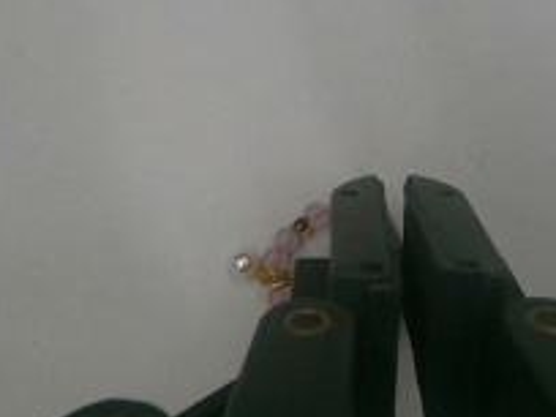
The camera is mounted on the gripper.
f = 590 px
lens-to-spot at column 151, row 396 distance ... 0.109 m
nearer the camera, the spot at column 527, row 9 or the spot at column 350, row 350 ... the spot at column 350, row 350
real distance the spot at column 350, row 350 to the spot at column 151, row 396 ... 0.056 m
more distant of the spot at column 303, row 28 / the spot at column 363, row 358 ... the spot at column 303, row 28
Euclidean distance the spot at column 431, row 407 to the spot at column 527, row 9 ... 0.087 m
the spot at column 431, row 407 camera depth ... 0.076 m
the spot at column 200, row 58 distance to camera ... 0.122 m
